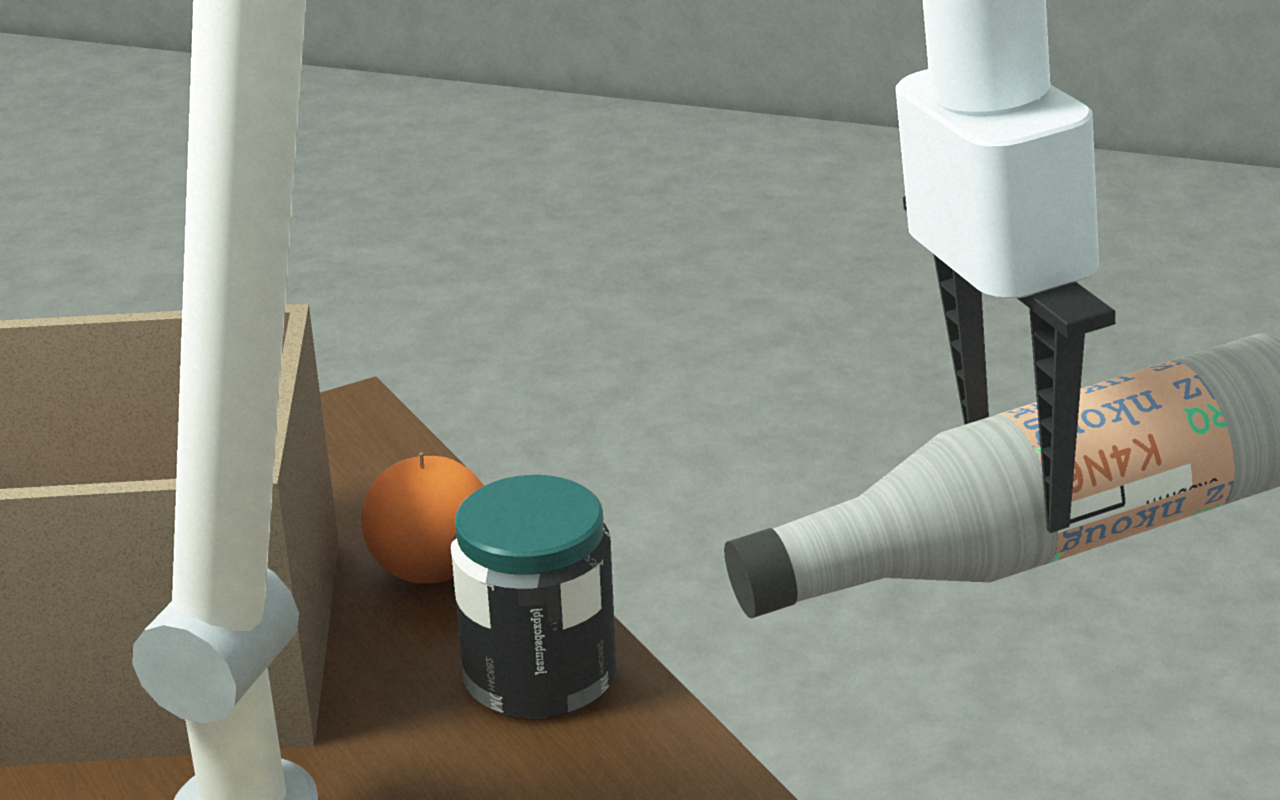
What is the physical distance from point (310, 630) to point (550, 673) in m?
0.14

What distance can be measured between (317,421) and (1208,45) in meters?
3.02

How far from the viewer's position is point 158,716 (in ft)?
3.61

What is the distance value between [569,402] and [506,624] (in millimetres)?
2146

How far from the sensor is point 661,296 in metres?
3.55

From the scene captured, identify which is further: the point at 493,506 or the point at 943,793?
the point at 943,793

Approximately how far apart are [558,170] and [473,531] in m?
2.99

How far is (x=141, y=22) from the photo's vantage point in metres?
4.70

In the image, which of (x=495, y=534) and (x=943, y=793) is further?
(x=943, y=793)

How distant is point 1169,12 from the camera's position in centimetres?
386.8

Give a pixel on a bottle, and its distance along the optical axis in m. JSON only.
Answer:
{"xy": [995, 488], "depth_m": 0.751}

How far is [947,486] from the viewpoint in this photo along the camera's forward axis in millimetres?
754

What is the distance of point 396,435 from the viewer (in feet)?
4.61

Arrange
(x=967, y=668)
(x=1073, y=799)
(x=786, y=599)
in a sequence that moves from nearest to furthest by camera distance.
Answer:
(x=786, y=599), (x=1073, y=799), (x=967, y=668)

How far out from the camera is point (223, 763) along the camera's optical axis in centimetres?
99.1

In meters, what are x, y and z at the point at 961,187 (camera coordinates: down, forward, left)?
(-0.072, 0.696, -0.109)

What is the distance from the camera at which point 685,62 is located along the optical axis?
426.8 centimetres

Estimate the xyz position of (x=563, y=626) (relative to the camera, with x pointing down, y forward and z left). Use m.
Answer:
(0.122, 1.097, 0.041)
